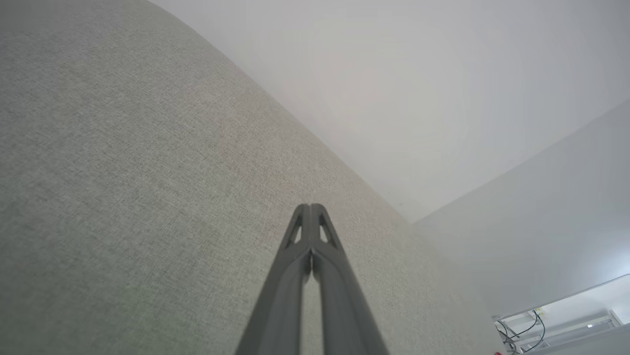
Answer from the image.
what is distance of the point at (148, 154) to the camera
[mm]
190

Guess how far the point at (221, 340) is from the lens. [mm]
153

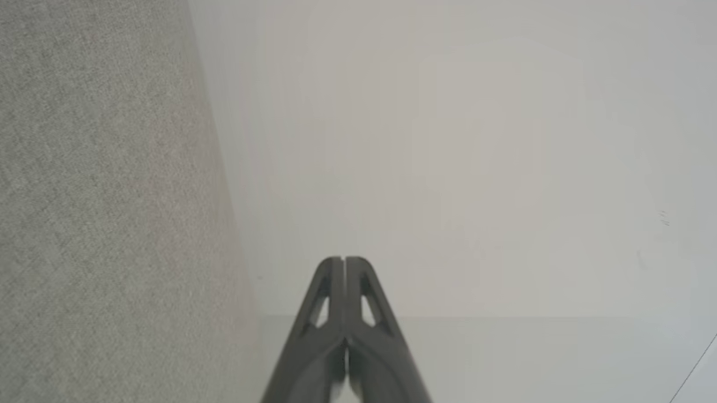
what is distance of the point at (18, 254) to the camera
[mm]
161

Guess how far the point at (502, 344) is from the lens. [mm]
777

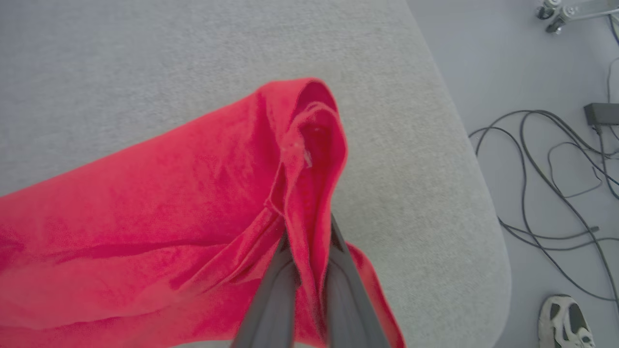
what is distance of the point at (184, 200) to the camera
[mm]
154

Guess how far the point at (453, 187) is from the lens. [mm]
191

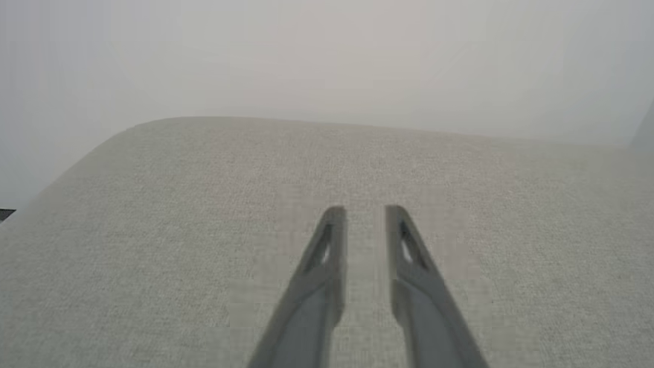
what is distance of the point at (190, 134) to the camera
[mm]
469

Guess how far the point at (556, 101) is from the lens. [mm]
640

